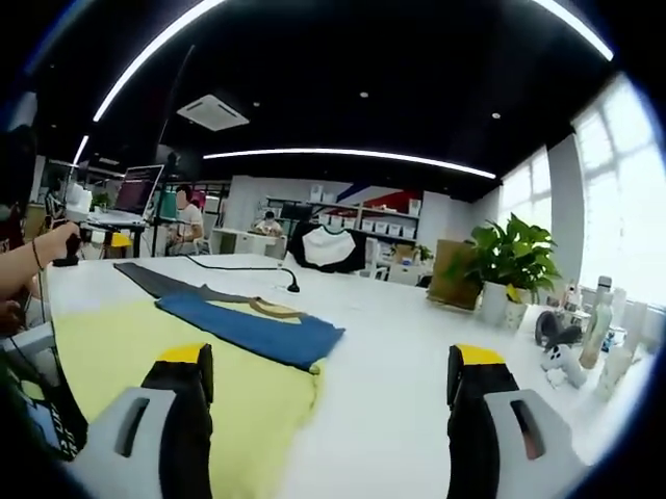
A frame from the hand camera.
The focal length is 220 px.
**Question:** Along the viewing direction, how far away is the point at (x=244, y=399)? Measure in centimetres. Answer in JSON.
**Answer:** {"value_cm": 16.8}

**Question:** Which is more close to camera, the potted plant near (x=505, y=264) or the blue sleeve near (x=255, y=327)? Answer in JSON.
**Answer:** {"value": "blue sleeve"}

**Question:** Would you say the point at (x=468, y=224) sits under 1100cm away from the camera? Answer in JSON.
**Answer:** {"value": true}

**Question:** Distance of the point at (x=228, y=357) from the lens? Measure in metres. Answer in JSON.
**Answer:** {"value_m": 0.236}

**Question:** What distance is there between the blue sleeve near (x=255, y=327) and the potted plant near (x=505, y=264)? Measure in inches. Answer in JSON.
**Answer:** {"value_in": 26.7}

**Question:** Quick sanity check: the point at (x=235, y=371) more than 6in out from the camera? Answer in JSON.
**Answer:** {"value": true}

